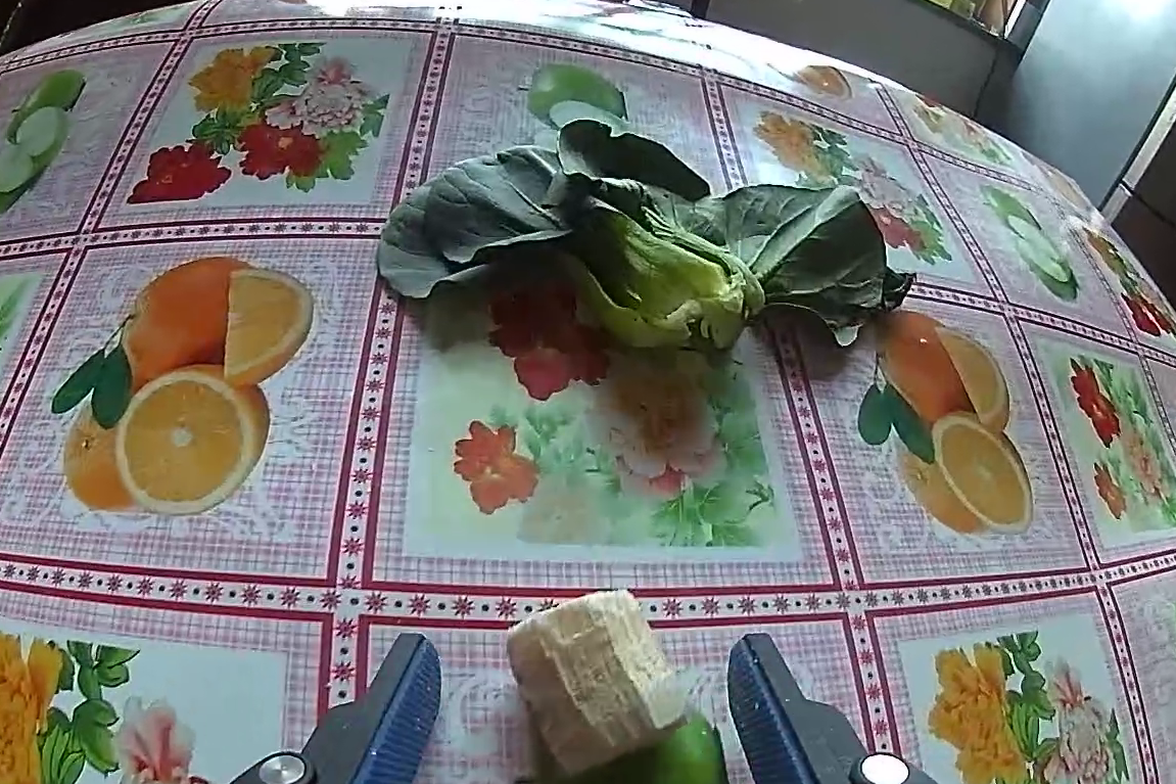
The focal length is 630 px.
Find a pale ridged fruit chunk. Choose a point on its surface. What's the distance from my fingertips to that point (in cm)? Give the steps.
Where the fingertips would meet: at (581, 648), depth ≈ 13.1 cm
Pale ridged fruit chunk: at (600, 688), depth ≈ 10.6 cm
Forward = object depth - fingertip depth = 10.6 - 13.1 = -2.5 cm
Right of the fingertips ≈ 0.3 cm
Down from the fingertips ≈ 0.1 cm
Distance = √(forward² + right² + down²) = √((-2.5)² + 0.3² + 0.1²) = 2.5 cm
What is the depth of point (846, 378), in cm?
19.3
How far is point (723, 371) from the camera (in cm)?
18.4
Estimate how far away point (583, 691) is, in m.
0.106
